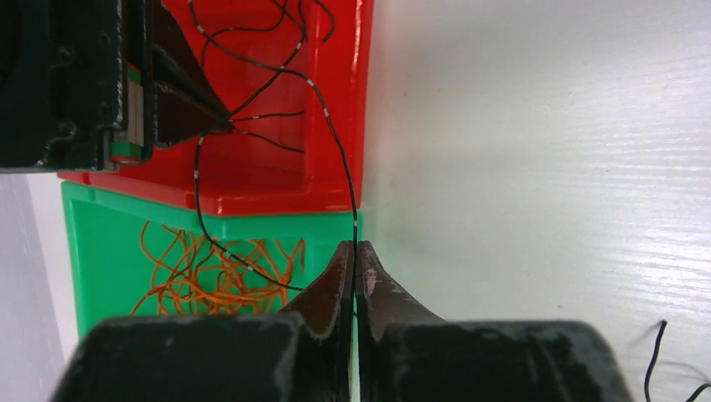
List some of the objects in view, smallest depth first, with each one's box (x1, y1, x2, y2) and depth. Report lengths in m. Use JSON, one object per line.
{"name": "red plastic bin", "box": [59, 0, 373, 216], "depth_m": 0.211}
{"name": "green plastic bin", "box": [62, 182, 352, 337], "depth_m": 0.233}
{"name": "orange string", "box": [131, 222, 305, 315], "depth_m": 0.248}

